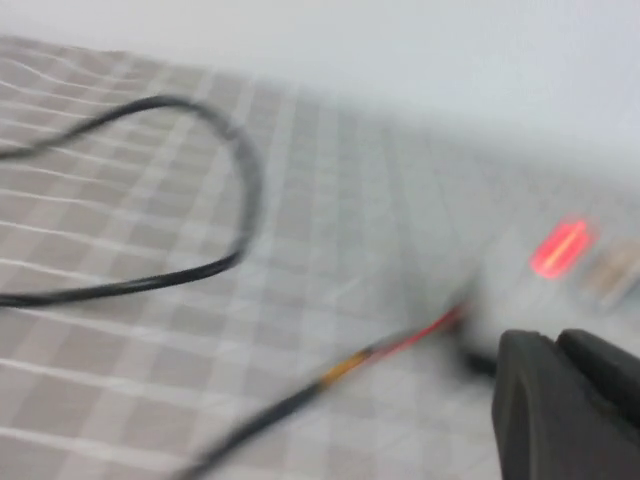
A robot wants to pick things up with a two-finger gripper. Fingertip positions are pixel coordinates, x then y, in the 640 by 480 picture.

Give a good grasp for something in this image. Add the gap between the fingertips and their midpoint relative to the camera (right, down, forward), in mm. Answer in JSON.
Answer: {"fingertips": [[182, 287], [209, 314]], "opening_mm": 28, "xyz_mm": [-71, 31, 364]}

